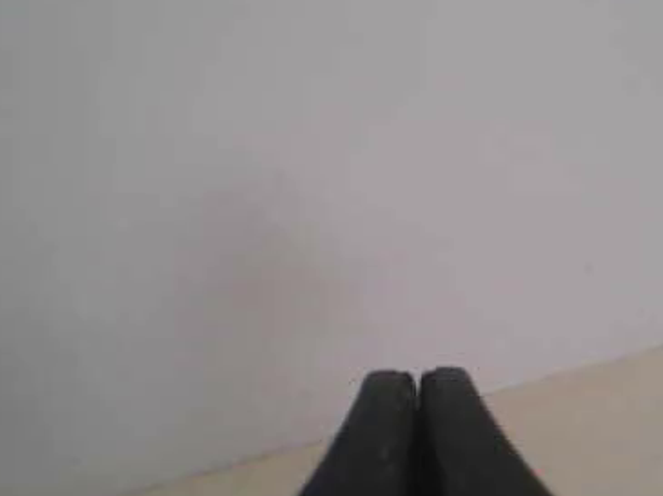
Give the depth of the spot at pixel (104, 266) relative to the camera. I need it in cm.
72.4 centimetres
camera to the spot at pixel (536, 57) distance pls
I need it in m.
0.640 metres
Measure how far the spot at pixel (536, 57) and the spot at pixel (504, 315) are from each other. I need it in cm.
20.6 centimetres
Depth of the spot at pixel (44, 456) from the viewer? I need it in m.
0.783 metres
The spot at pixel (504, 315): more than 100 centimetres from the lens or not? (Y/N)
N
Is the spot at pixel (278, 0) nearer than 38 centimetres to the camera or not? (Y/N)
N
